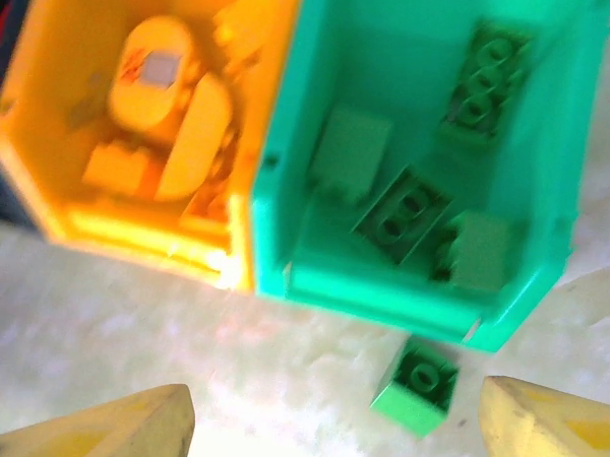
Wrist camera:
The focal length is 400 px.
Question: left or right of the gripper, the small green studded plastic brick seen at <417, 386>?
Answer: right

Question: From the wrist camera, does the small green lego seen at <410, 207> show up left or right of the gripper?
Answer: right

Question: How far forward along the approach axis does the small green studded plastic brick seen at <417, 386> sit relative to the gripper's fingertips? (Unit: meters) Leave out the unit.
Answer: 0.081

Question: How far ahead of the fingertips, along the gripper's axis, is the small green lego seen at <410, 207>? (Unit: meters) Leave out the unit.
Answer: 0.125

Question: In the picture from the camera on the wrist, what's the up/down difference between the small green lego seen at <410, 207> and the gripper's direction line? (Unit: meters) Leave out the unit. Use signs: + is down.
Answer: -0.003

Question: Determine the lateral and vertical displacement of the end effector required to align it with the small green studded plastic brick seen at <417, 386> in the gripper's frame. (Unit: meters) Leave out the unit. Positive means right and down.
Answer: [0.043, 0.075]

